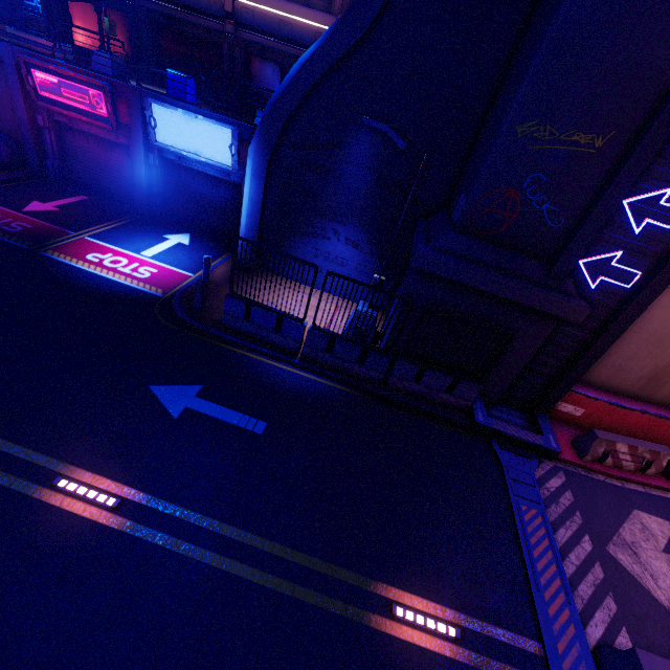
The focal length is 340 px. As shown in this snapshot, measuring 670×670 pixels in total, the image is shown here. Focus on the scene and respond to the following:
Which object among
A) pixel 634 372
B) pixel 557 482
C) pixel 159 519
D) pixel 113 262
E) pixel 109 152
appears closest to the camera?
pixel 159 519

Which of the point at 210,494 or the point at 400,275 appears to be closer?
the point at 210,494

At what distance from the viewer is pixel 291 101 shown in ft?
33.0

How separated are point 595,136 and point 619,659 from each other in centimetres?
961

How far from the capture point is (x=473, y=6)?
27.6 ft

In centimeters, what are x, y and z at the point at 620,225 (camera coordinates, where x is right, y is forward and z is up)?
(649, 762, 249)

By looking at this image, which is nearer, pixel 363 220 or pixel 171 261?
pixel 363 220

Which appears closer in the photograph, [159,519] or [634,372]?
[159,519]

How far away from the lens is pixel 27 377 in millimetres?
7344

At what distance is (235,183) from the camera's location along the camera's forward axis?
1448cm

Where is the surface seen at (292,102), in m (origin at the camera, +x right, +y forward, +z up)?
(-1.27, 10.05, 6.99)

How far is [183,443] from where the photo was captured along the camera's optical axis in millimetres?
7074

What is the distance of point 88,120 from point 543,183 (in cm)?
1663

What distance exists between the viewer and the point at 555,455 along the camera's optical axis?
938cm

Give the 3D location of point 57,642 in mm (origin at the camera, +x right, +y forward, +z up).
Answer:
(-3669, 4422, -4056)

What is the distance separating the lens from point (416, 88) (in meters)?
9.52

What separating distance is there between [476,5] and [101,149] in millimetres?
15542

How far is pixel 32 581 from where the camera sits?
4816 mm

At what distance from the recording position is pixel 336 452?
25.8 ft

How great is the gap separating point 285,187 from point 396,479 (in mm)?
9916

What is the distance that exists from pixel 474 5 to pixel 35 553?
14466 mm

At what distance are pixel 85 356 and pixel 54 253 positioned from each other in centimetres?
547

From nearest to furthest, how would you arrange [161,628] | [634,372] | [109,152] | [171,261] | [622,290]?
[161,628] < [622,290] < [634,372] < [171,261] < [109,152]
